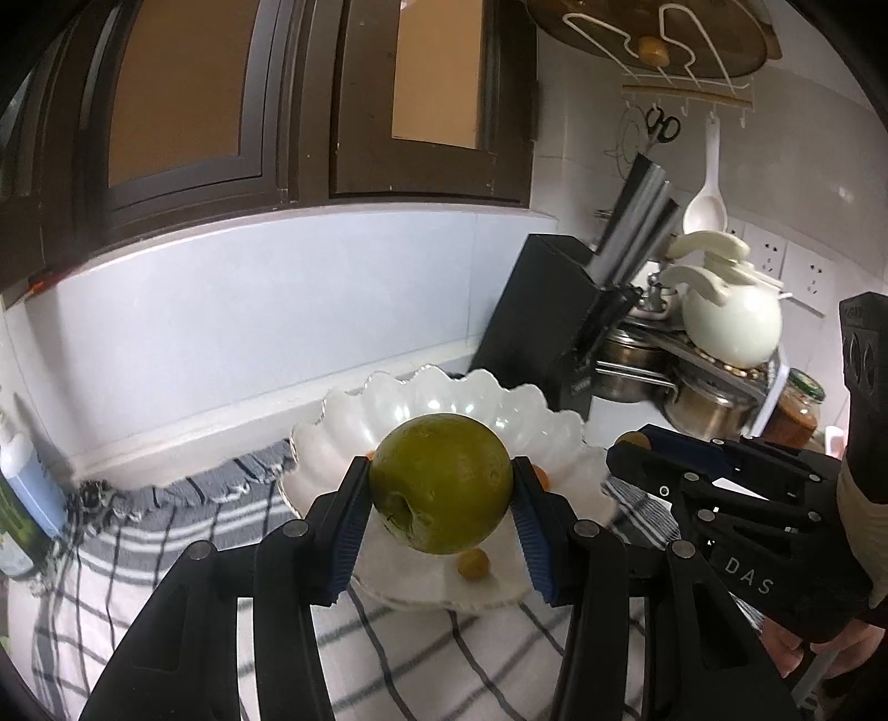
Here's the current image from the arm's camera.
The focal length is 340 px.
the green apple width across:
45 mm
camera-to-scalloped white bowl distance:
227 mm
